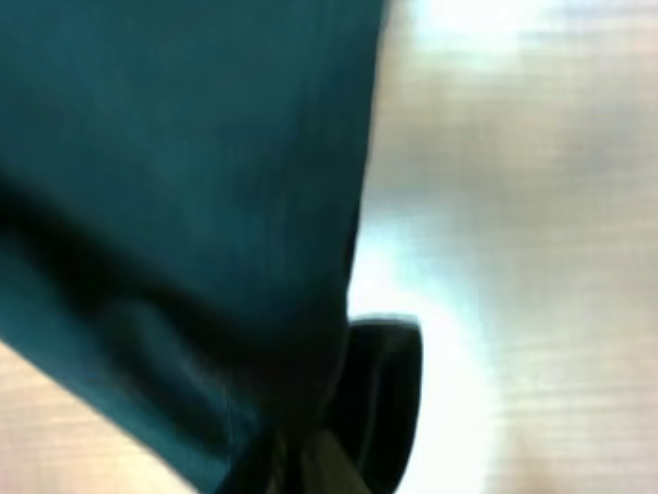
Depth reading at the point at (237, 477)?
The picture puts the point at (237, 477) at a depth of 7.3 centimeters.

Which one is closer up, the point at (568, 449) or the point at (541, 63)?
For the point at (568, 449) versus the point at (541, 63), closer to the camera is the point at (541, 63).

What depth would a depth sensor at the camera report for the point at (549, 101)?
The point at (549, 101) has a depth from the camera of 27.3 centimeters.

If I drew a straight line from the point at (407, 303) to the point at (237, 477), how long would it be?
The distance from the point at (407, 303) to the point at (237, 477) is 23.8 centimeters.

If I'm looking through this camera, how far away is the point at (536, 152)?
Looking through the camera, the point at (536, 152) is about 27.9 centimeters away.

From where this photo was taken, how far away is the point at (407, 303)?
Measured from the camera, the point at (407, 303) is 30.6 centimeters away.

